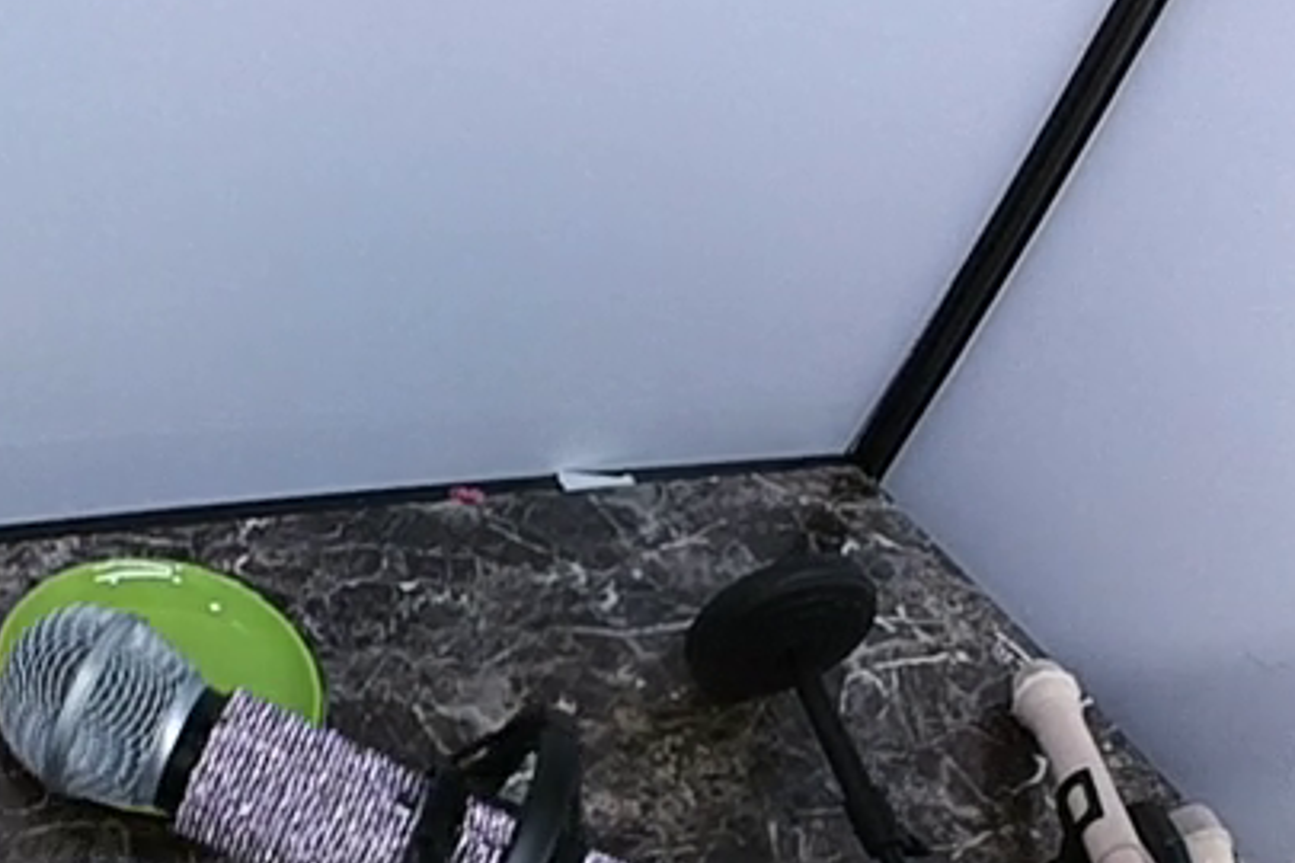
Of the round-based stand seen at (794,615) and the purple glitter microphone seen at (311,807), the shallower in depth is the purple glitter microphone.
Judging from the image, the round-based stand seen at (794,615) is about 10.8 cm long.
